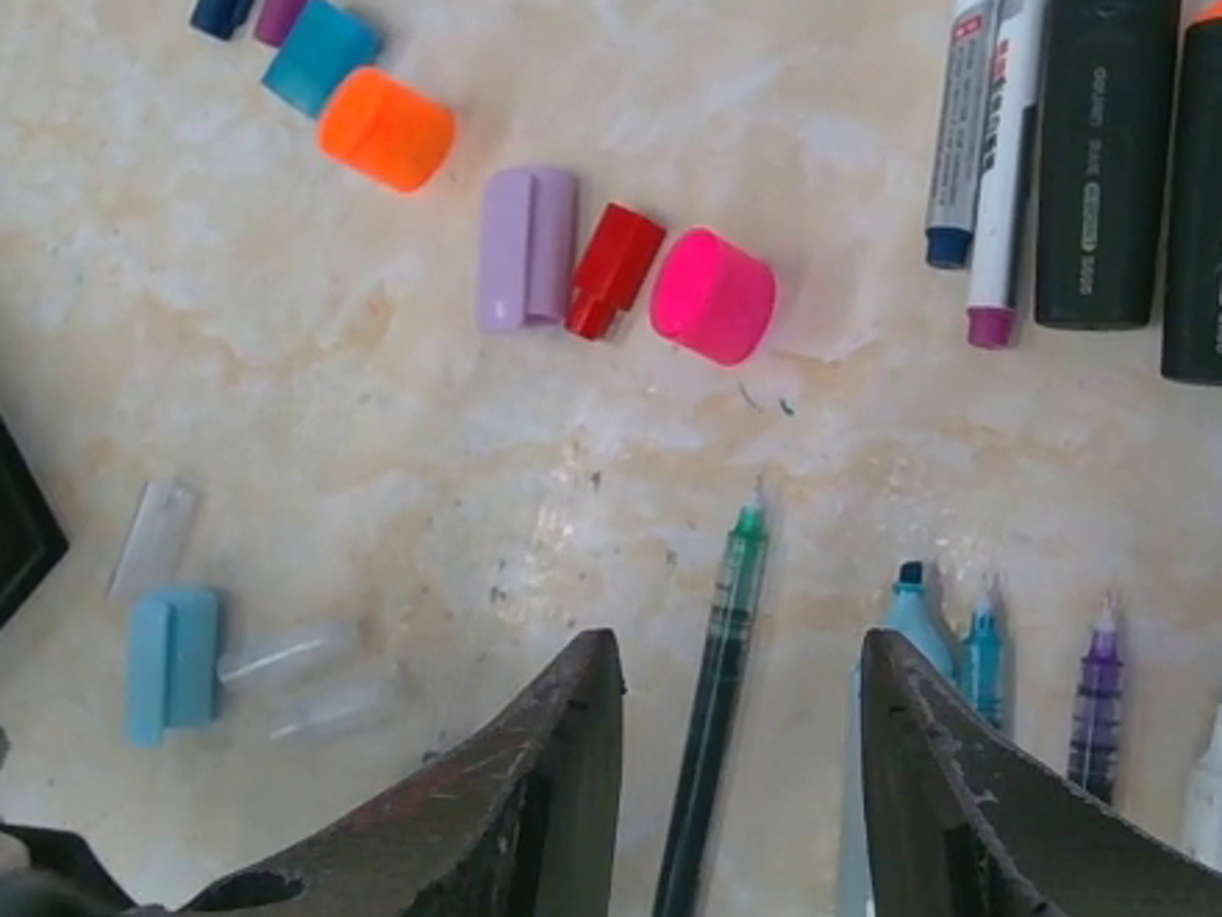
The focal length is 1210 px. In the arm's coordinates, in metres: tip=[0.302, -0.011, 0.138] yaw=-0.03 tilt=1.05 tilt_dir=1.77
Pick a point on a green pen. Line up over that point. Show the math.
Green pen: pixel (745, 543)
Going straight down, the gripper lands at: (968, 656)
Offset right in the image ≈ -0.051 m
Offset up in the image ≈ 0.026 m
Image right, in the arm's axes = (cos(yaw), sin(yaw)) = (cos(-0.03), sin(-0.03)) = (1.000, -0.030)
Image up, in the arm's axes = (-sin(yaw), cos(yaw)) = (0.030, 1.000)
Move = offset right · image right + offset up · image up = -0.051 · (1.000, -0.030) + 0.026 · (0.030, 1.000) = (-0.050, 0.028) m
Goal = tip + move = (0.302, -0.011) + (-0.050, 0.028) = (0.252, 0.017) m
Length of the move = √((-0.050)² + 0.028²) = 0.057 m
Lined up before the move (within 0.02 m)? 0.057 ≥ 0.02, so no
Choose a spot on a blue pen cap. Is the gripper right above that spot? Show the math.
Blue pen cap: pixel (329, 48)
Going straight down, the gripper lands at: (968, 656)
Offset right in the image ≈ -0.175 m
Offset up in the image ≈ 0.170 m
Image right, in the arm's axes = (cos(yaw), sin(yaw)) = (cos(-0.03), sin(-0.03)) = (1.000, -0.030)
Image up, in the arm's axes = (-sin(yaw), cos(yaw)) = (0.030, 1.000)
Move = offset right · image right + offset up · image up = -0.175 · (1.000, -0.030) + 0.170 · (0.030, 1.000) = (-0.170, 0.175) m
Goal = tip + move = (0.302, -0.011) + (-0.170, 0.175) = (0.132, 0.164) m
Length of the move = √((-0.170)² + 0.175²) = 0.244 m
Lined up (within 0.02 m)? 0.244 ≥ 0.02, so no
